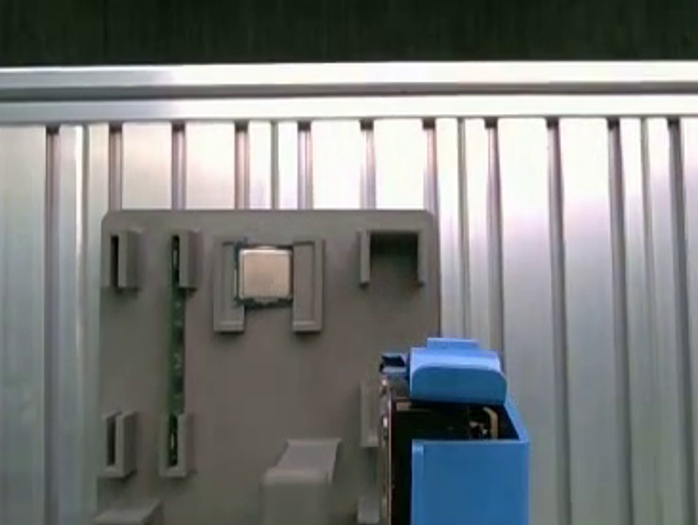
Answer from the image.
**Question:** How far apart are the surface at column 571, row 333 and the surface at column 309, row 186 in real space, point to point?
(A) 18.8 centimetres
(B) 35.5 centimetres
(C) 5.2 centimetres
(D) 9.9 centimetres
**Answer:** (A) 18.8 centimetres

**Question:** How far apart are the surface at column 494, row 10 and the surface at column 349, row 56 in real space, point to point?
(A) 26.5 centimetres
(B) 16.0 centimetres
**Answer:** (A) 26.5 centimetres

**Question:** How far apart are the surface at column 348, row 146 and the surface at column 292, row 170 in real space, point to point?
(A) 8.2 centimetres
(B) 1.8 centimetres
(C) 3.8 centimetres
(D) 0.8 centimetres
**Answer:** (C) 3.8 centimetres

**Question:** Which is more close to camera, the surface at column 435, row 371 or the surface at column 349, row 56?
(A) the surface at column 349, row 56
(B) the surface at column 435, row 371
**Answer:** (B) the surface at column 435, row 371

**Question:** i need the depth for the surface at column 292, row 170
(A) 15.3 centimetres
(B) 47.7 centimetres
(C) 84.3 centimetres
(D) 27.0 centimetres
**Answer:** (B) 47.7 centimetres

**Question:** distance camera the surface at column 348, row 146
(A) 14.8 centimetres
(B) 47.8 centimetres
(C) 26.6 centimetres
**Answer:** (B) 47.8 centimetres

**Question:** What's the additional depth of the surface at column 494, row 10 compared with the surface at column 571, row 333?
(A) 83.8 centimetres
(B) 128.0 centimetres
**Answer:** (A) 83.8 centimetres

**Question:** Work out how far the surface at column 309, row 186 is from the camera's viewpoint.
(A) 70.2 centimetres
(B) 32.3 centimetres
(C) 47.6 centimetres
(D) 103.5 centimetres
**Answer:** (C) 47.6 centimetres

